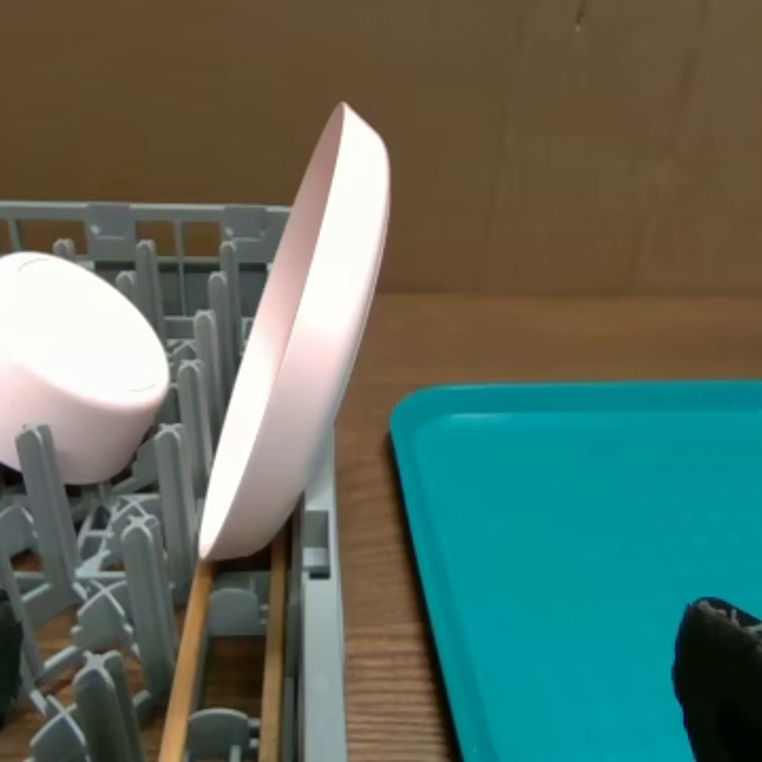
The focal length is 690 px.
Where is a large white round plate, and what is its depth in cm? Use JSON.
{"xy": [299, 354], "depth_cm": 19.0}
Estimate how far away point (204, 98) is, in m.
0.528
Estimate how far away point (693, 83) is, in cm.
54.5
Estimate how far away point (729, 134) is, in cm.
56.9
